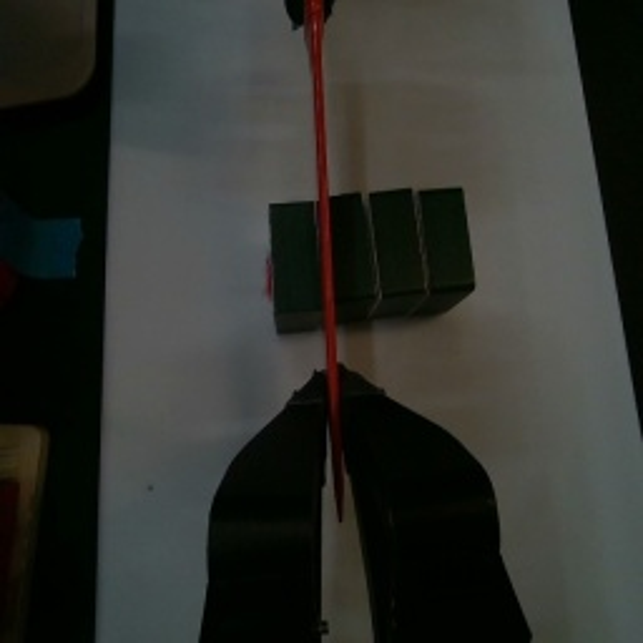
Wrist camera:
The spot at [232, 189] and the spot at [129, 139]: distance (inches)?
Answer: 2 in
Say the depth of the spot at [64, 212]. I need it in inches.
Answer: 7 in
Range to the spot at [543, 121] (inches)?
Answer: 8 in
the depth at the spot at [232, 189] (inches)?
Answer: 7 in
